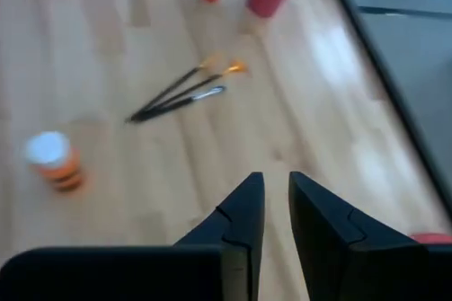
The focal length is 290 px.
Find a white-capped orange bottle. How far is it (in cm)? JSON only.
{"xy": [51, 153], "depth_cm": 22.9}
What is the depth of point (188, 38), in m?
0.446
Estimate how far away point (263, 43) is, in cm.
49.9
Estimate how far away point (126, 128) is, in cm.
35.7
